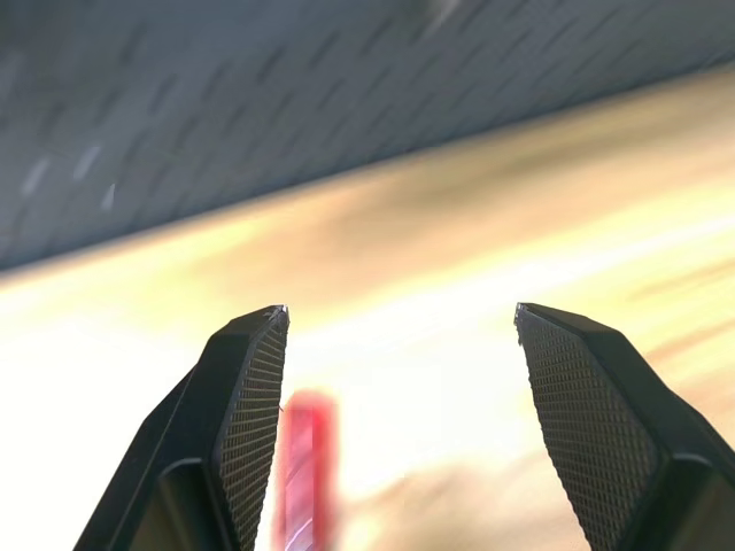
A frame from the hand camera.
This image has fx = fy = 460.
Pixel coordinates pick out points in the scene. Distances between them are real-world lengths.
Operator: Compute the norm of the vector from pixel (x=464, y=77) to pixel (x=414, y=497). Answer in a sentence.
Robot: distance from pixel (x=464, y=77) to pixel (x=414, y=497) is roughly 21.0 cm
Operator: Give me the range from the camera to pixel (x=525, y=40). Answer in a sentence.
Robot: Pixel (x=525, y=40) sits 22.9 cm from the camera.
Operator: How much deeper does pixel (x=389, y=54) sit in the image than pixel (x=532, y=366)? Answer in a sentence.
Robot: Along the depth axis, pixel (x=389, y=54) lies beyond pixel (x=532, y=366) by 11.5 cm.
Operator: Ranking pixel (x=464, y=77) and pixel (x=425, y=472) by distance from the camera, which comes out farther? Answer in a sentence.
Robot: Measured from the camera, the farther of pixel (x=464, y=77) and pixel (x=425, y=472) is pixel (x=464, y=77).
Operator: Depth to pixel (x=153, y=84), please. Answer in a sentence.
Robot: The estimated depth of pixel (x=153, y=84) from the camera is 19.6 cm.
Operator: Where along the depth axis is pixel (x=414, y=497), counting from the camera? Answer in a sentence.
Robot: Pixel (x=414, y=497) lies at roughly 19.6 cm from the camera.
